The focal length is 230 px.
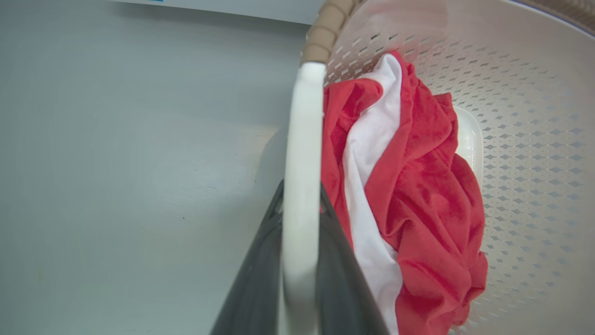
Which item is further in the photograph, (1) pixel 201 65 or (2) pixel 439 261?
(1) pixel 201 65

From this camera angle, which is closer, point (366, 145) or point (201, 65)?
point (366, 145)

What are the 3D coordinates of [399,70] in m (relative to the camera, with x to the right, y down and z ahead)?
(0.065, -0.069, 0.146)

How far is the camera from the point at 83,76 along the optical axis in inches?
7.03

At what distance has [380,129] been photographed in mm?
148

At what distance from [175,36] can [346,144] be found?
0.183m

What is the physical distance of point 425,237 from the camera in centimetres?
12.9

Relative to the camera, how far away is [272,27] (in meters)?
0.219

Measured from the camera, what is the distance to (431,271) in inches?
5.15

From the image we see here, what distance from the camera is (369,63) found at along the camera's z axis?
0.492 feet

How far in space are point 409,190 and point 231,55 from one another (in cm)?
19.1

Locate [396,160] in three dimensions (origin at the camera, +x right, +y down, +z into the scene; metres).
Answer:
(0.061, -0.010, 0.141)

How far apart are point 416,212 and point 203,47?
22.1 cm

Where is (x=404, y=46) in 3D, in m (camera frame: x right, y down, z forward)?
(0.070, -0.086, 0.147)

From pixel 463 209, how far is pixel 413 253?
0.160 feet

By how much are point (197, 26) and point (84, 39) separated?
9.3 centimetres

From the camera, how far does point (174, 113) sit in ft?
0.646

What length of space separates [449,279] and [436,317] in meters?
0.024

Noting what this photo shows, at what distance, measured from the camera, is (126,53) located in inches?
7.33

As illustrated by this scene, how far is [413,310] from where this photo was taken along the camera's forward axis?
0.132 m
